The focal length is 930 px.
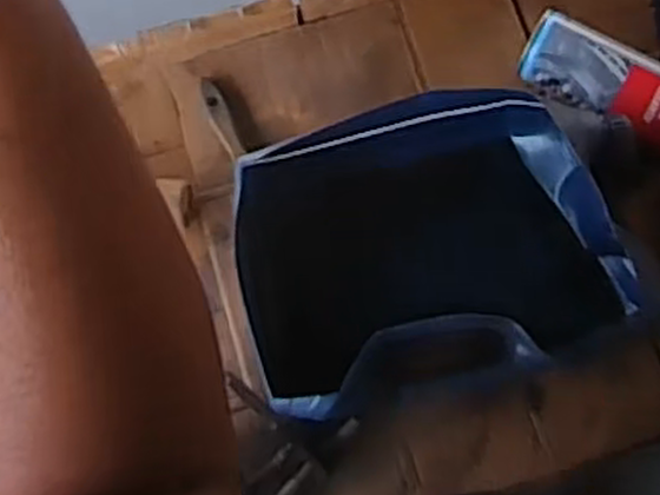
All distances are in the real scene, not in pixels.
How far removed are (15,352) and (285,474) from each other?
480 millimetres

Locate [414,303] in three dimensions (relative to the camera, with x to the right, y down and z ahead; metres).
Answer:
(0.075, 0.049, 0.831)

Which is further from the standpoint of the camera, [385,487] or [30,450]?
[385,487]

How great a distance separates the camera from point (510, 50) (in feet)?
2.818

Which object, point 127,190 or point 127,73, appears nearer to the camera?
point 127,190

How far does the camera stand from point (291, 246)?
0.803 meters

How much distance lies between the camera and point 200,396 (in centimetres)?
37.0

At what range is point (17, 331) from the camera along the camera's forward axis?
304 mm

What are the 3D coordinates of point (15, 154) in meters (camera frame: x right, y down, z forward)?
(-0.089, -0.027, 0.272)

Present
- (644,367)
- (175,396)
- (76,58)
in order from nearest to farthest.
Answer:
(76,58)
(175,396)
(644,367)

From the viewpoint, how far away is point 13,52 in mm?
255

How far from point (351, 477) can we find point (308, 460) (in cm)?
3.9

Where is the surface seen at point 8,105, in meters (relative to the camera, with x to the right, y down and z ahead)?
(-0.088, -0.039, 0.261)

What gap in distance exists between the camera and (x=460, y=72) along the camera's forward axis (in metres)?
0.864

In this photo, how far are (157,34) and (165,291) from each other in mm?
548

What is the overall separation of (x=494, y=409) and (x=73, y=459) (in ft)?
1.651

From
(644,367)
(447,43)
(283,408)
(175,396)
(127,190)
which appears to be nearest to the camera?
(127,190)

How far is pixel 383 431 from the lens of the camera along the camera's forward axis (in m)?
0.775

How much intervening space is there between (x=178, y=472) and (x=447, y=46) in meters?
0.600

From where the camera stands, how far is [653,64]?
0.784 m

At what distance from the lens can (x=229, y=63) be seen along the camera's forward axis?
2.844 feet

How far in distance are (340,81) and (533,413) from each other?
339 millimetres

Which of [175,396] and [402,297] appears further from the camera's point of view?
[402,297]
